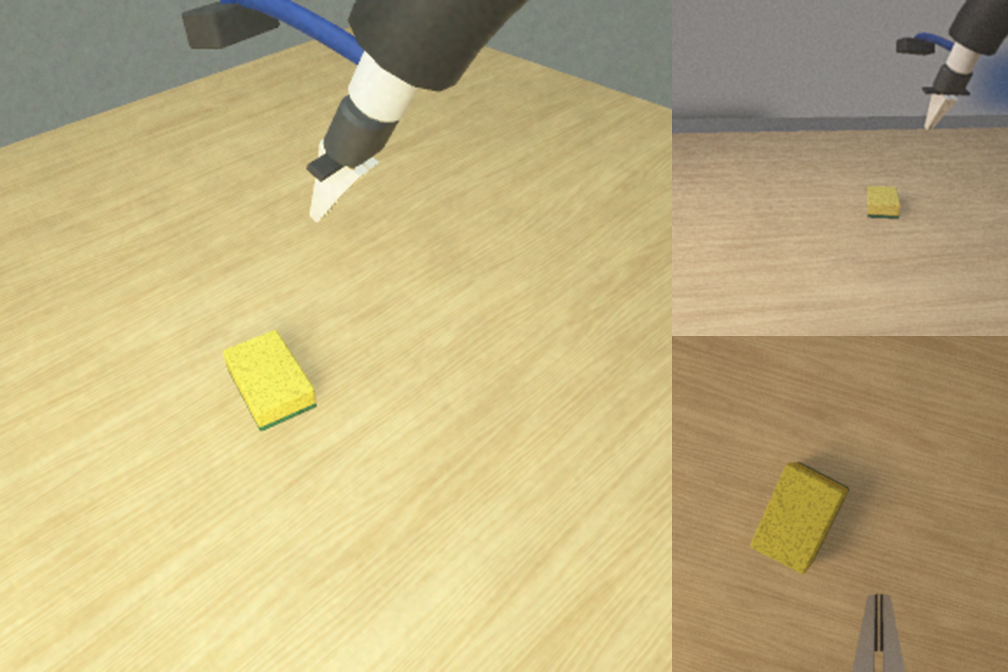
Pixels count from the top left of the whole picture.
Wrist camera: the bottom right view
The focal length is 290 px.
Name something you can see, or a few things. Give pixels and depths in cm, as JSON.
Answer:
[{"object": "sponge", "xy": [799, 516], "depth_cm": 25.7}]

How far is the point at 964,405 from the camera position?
0.24 meters

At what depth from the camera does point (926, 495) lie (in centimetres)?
25.8

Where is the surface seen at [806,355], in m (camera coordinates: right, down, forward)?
(-0.027, -0.130, 0.258)

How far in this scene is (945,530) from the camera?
26.0 cm

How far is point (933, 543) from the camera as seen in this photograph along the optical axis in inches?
10.41

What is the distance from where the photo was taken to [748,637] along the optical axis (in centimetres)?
32.4

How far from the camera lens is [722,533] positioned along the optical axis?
1.007 feet

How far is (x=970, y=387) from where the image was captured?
0.765ft

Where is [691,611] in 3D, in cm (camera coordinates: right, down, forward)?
(-15.1, 11.2, 33.1)

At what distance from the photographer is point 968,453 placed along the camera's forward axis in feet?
0.80
